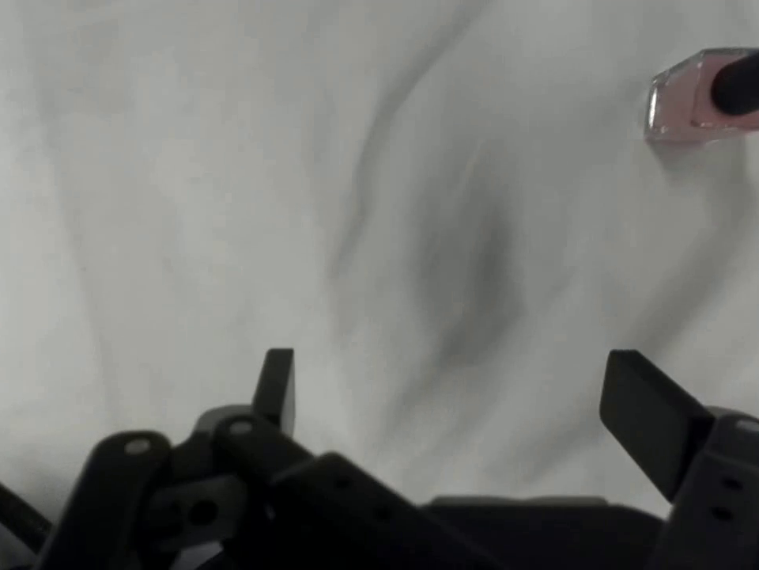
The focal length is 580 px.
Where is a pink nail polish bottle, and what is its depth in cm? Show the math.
Pixel: (716, 93)
Edge pixels: (733, 48), (748, 132)
Apparent size = √((748 − 733)² + (132 − 48)²) = 85 px
Real size ≈ 2.9 cm
Depth = focal length × real size / apparent size = 580 × 2.9 / 85 = 19.8 cm
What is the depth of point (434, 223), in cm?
26.1
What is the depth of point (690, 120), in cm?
20.6
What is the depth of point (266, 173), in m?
0.27
